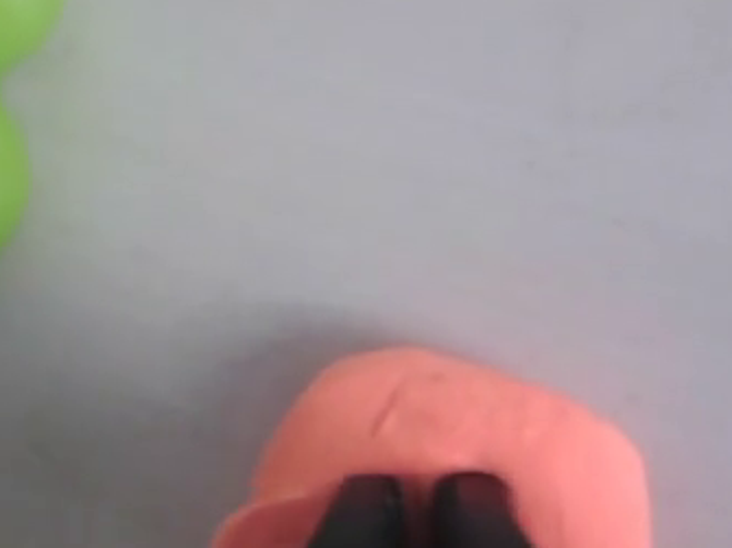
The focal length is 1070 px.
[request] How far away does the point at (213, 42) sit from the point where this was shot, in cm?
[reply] The point at (213, 42) sits about 16 centimeters away.
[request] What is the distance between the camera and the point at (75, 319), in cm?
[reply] The point at (75, 319) sits about 16 centimeters away.
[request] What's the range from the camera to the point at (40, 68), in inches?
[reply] Somewhere near 6 inches.
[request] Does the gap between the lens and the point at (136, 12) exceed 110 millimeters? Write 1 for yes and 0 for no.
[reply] 1
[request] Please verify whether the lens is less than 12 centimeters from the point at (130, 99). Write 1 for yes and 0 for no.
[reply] 0
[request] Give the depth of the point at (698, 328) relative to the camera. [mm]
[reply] 134 millimeters, roughly.
